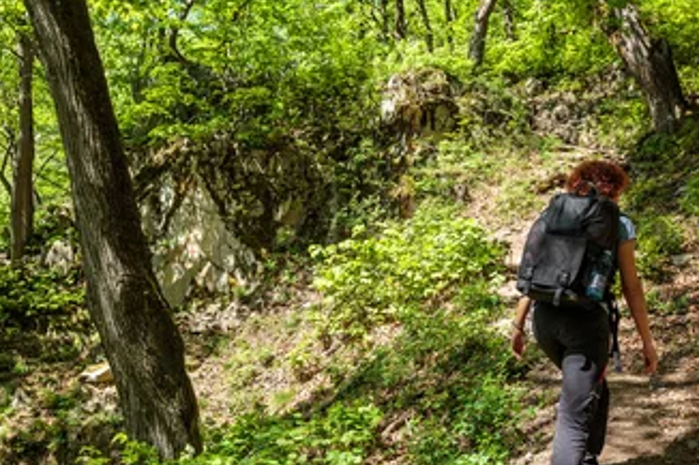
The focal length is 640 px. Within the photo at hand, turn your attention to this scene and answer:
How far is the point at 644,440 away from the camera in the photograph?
4616 mm

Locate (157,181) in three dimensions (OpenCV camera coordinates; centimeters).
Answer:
(-398, -107, 1326)

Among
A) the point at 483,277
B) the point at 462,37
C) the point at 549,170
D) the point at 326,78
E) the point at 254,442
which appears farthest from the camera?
the point at 462,37

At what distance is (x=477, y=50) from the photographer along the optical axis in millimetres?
15573

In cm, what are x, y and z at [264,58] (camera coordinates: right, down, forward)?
(-174, -355, 1313)

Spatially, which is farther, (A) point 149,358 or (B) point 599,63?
(B) point 599,63

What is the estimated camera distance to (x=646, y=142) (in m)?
11.5

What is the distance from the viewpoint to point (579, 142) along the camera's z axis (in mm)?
13373

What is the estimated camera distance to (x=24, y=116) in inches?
532

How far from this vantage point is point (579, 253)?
3.38 meters

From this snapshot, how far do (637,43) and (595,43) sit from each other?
223cm

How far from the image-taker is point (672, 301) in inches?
277

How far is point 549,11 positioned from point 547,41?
131 inches

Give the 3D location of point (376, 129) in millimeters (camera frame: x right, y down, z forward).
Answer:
(565, -2190, 13692)

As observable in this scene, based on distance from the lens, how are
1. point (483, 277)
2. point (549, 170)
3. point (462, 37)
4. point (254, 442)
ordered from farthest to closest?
point (462, 37) → point (549, 170) → point (483, 277) → point (254, 442)

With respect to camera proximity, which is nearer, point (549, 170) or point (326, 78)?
point (549, 170)

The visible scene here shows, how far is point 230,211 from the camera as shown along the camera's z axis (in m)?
12.8

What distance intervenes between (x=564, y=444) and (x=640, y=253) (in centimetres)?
522

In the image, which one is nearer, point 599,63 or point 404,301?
point 404,301

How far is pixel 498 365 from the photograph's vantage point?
618 centimetres

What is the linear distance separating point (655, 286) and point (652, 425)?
3.05 metres

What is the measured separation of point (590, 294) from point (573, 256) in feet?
0.72

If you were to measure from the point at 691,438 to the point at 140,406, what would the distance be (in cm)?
470
